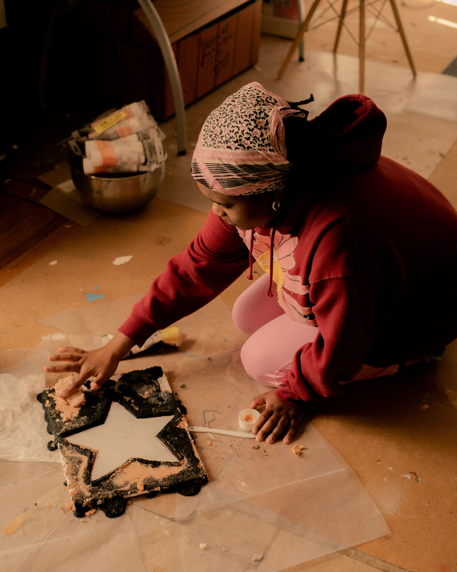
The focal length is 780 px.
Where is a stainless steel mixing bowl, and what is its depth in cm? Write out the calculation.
Pixel: (116, 188)
Opposite edges: (73, 182), (156, 191)
Apparent span = √((156 - 73)² + (191 - 182)²) = 83 px
Physical span ≈ 26.4 cm
Distance from the camera = focal length × physical span / apparent span = 780 × 26.4 / 83 = 248.1 cm
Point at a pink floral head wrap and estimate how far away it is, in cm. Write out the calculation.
Pixel: (244, 144)
Opposite edges: (219, 192), (271, 93)
Apparent span = √((271 - 219)² + (192 - 93)²) = 112 px
Physical span ≈ 21.3 cm
Distance from the camera = focal length × physical span / apparent span = 780 × 21.3 / 112 = 148.3 cm
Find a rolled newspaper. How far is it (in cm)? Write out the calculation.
Pixel: (125, 153)
Opposite edges: (83, 161), (163, 146)
Apparent span = √((163 - 83)² + (161 - 146)²) = 81 px
Physical span ≈ 25.5 cm
Distance from the camera = focal length × physical span / apparent span = 780 × 25.5 / 81 = 245.6 cm
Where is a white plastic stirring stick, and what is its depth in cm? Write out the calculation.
Pixel: (221, 432)
Opposite edges: (187, 428), (255, 436)
Apparent span = √((255 - 187)² + (436 - 428)²) = 68 px
Physical span ≈ 16.2 cm
Distance from the camera = focal length × physical span / apparent span = 780 × 16.2 / 68 = 185.8 cm
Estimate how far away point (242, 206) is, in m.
1.544
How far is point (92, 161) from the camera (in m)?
2.408
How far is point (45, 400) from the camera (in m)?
1.866
